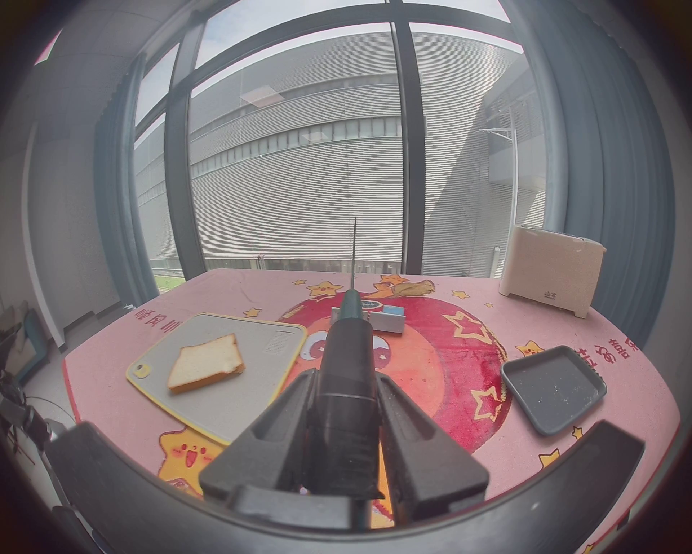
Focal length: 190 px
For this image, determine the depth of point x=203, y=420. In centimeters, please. 13.6
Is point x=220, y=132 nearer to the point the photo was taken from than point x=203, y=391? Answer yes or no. no
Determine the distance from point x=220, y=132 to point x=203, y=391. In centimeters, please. 133.6
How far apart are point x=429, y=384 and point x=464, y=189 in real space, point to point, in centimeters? 82.9
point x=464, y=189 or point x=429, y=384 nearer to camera point x=429, y=384
